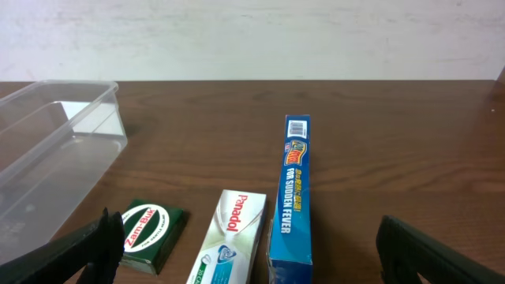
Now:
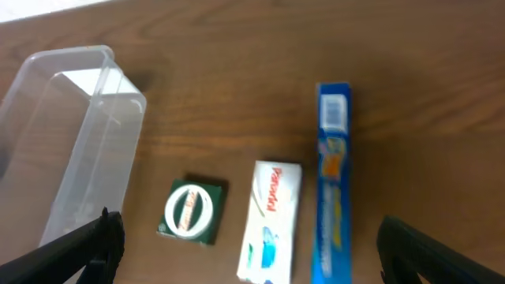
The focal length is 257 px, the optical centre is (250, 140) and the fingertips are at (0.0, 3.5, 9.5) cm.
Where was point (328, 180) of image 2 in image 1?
[290, 166]
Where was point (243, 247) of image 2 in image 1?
[193, 268]
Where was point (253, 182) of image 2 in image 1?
[217, 207]
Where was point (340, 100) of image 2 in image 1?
[303, 123]
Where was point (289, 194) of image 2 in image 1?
[252, 216]
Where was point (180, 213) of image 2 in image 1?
[131, 228]
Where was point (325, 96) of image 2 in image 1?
[290, 120]
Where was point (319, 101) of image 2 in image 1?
[286, 123]
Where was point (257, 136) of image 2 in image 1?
[227, 179]
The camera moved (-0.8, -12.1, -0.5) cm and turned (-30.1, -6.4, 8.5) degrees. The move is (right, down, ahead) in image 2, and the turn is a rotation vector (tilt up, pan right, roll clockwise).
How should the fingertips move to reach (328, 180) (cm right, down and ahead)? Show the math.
In image 1: (290, 166)
Lens distortion: small
Without the rotation = (290, 166) rotated by (30.1, 6.4, -8.5) degrees = (319, 13)
Parallax in y = 13 - 180 = -167 px
Pixels from centre = 13 - 140 = -127 px
Depth = (focal length · move down - pixels from centre · move ahead) / parallax = (257 · (-12.1) - (-127) · (-0.5)) / (-167) = (-3109.7 - 63.5) / (-167) = -3173.2 / (-167) = 19.0 cm
Right of the camera = (x - centre x) · depth / focal length = (328 - 250) · 19.0 / 257 = 5.8 cm
Down from the camera = (y - centre y) · depth / focal length = (180 - 140) · 19.0 / 257 = 3.0 cm
From the fingertips = (right, down, depth) - fingertips = (5.8, 3.0, 19.0) - (0.0, 3.5, 9.5) = (5.8, -0.5, 9.5) cm
Would the fingertips close on that exact spot? no
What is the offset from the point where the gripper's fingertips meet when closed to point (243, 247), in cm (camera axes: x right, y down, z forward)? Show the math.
In image 1: (193, 268)
Lens distortion: small
Without the rotation = (193, 268) rotated by (30.1, 6.4, -8.5) degrees = (235, 127)
Parallax in y = 127 - 247 = -120 px
Pixels from centre = 127 - 140 = -13 px
Depth = (focal length · move down - pixels from centre · move ahead) / parallax = (257 · (-12.1) - (-13) · (-0.5)) / (-120) = (-3109.7 - 6.5) / (-120) = -3116.2 / (-120) = 26.0 cm
Right of the camera = (x - centre x) · depth / focal length = (243 - 250) · 26.0 / 257 = -0.7 cm
Down from the camera = (y - centre y) · depth / focal length = (247 - 140) · 26.0 / 257 = 10.8 cm
From the fingertips = (right, down, depth) - fingertips = (-0.7, 10.8, 26.0) - (0.0, 3.5, 9.5) = (-0.7, 7.3, 16.5) cm
Would the fingertips close on that exact spot? no
